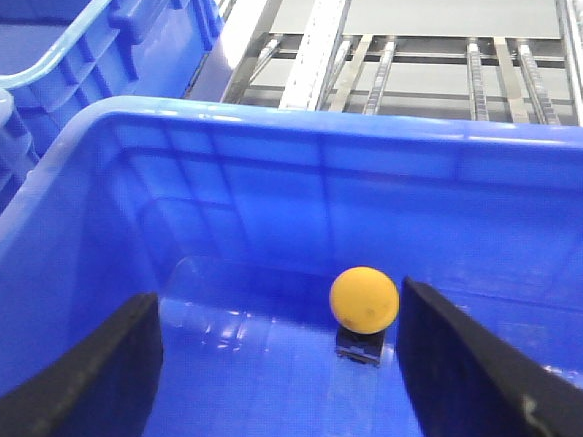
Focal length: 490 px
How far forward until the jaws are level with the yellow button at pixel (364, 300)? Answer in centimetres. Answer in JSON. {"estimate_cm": 14}
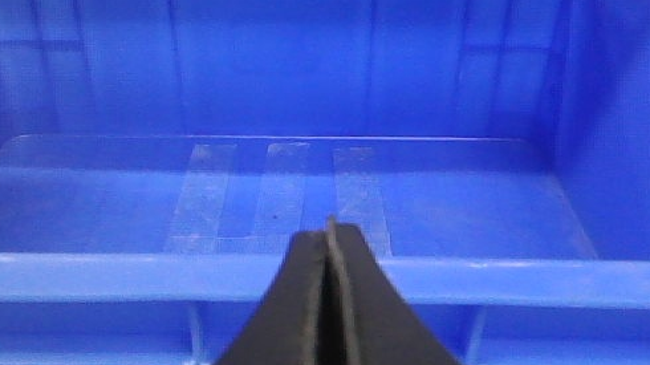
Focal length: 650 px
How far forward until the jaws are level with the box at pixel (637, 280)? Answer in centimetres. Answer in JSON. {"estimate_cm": 3}
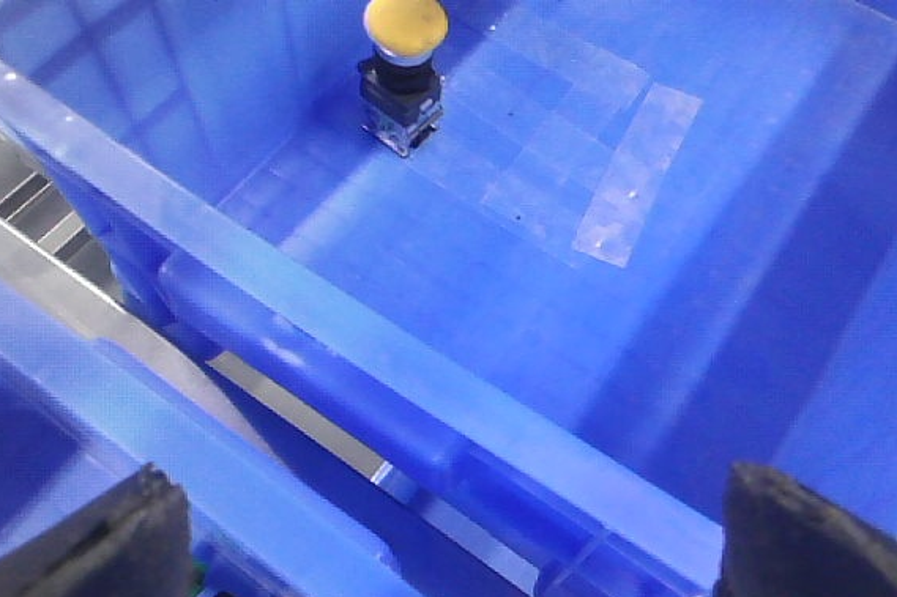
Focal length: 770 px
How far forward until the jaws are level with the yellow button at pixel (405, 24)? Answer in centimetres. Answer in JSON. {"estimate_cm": 28}
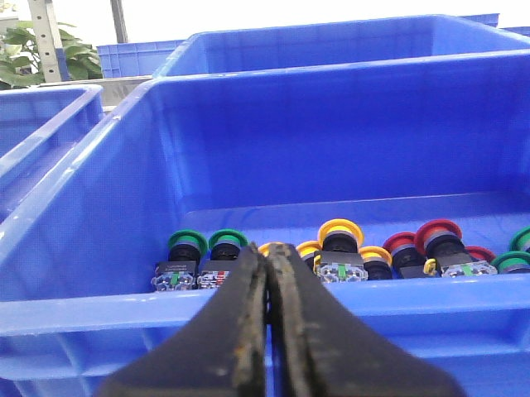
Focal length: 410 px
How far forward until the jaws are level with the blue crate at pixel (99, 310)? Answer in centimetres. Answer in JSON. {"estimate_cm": 2}
